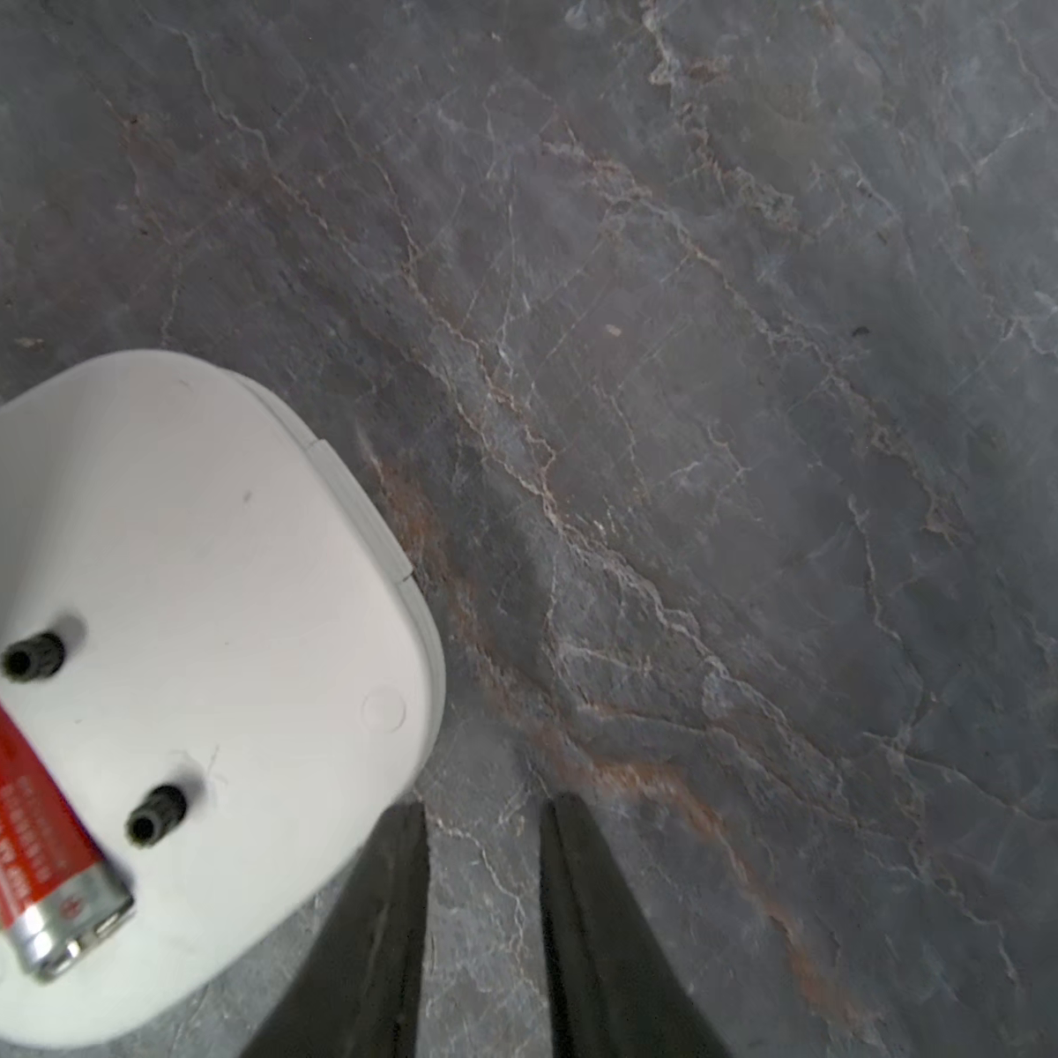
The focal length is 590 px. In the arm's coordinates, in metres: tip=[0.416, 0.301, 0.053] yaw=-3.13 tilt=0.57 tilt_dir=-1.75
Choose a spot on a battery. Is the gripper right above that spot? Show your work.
Battery: at (58, 894)
Spot straight below the gripper: (466, 768)
Error right in the image ≈ -0.065 m
Error up in the image ≈ -0.004 m
Image right, in the arm's axes = (cos(yaw), sin(yaw)) = (cos(-3.13), sin(-3.13)) = (-1.000, -0.012)
Image up, in the arm's axes = (-sin(yaw), cos(yaw)) = (0.012, -1.000)
Move = error right × image right + error up × image up = -0.065 × (-1.000, -0.012) + (-0.004) × (0.012, -1.000) = (0.065, 0.005) m
Target = tip + move = (0.416, 0.301) + (0.065, 0.005) = (0.481, 0.306) m
Length of the move = √(0.065² + 0.005²) = 0.065 m
Lined up (within 0.02 m)? 0.065 ≥ 0.02, so no
